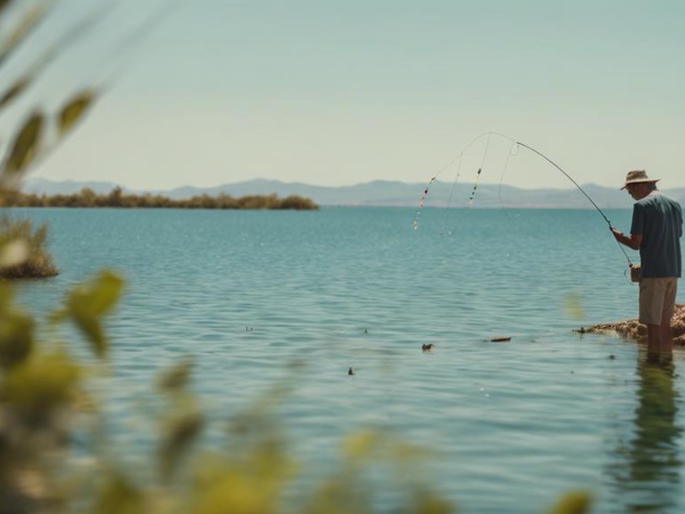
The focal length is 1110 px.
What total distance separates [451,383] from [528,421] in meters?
2.00

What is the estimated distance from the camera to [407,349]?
1435cm

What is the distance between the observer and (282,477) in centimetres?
166

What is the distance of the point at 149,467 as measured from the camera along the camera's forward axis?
2600 millimetres

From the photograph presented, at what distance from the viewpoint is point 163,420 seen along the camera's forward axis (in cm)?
178

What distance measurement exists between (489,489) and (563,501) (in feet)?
17.0

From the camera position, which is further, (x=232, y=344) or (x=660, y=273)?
(x=232, y=344)

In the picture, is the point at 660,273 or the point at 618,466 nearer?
the point at 618,466

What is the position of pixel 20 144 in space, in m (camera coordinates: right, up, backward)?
(-0.57, 0.20, -1.96)

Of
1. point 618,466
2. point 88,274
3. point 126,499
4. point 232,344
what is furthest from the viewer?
point 88,274

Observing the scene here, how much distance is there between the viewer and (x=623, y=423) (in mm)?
9139

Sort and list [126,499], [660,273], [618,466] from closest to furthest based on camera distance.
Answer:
[126,499]
[618,466]
[660,273]

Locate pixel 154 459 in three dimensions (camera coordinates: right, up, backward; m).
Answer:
(-0.31, -0.34, -1.84)

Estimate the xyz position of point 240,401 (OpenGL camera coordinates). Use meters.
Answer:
(-0.91, -1.29, -9.92)

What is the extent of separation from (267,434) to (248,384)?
9.29 m

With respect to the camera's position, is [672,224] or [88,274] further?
[88,274]

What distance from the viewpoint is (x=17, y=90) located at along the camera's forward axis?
2.00 metres

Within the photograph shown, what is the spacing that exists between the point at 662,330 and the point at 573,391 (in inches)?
98.9

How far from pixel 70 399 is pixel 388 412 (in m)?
8.09

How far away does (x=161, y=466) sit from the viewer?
5.73 ft

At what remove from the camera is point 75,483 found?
198 cm

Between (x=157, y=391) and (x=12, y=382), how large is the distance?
0.29 m

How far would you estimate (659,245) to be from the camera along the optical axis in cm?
1227
